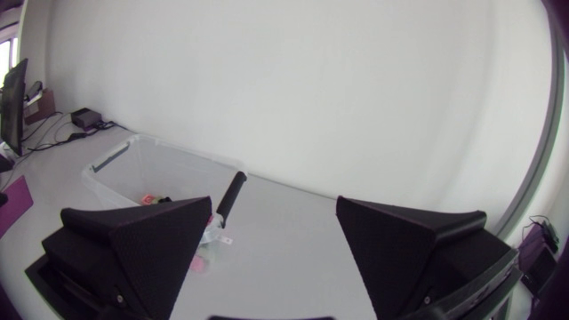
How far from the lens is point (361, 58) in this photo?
17.35 inches

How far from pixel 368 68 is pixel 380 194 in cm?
38.5

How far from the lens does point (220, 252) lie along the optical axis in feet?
1.227

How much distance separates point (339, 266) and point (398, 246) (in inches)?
16.51

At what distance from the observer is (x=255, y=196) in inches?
22.02

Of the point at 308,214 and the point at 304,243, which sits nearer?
the point at 304,243

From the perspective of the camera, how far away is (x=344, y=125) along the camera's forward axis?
52.4 cm

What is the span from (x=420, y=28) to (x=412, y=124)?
271 millimetres

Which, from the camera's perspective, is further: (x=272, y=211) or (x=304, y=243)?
(x=272, y=211)

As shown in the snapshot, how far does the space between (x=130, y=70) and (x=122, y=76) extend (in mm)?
72

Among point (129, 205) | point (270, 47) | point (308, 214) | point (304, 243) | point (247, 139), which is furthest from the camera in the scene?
point (247, 139)

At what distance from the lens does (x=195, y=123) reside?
64.2cm

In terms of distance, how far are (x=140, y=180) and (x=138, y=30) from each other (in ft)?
1.934

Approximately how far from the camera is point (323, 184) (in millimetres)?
614

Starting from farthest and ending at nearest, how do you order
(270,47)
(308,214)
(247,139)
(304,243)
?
1. (247,139)
2. (308,214)
3. (270,47)
4. (304,243)

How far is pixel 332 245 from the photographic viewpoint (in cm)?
44.1

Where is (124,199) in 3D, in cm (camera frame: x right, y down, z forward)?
(-21.8, 7.1, 22.3)

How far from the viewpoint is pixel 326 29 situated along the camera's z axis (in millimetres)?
433

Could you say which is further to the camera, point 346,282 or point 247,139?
point 247,139

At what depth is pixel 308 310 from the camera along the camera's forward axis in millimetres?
284

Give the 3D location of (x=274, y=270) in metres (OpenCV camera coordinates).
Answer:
(-0.004, 0.247, 0.360)

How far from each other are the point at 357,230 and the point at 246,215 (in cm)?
44.4

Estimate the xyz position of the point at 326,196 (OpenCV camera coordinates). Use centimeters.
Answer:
(16.3, 15.3, 62.9)
